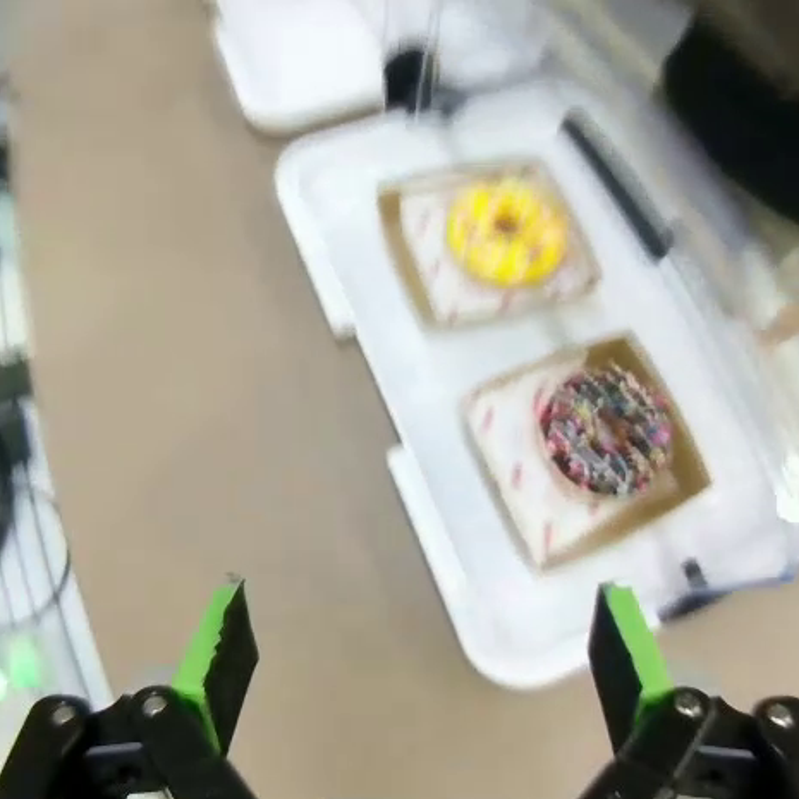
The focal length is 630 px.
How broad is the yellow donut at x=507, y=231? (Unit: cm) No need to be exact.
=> 9 cm
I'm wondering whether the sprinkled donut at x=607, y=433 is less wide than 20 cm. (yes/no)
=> yes
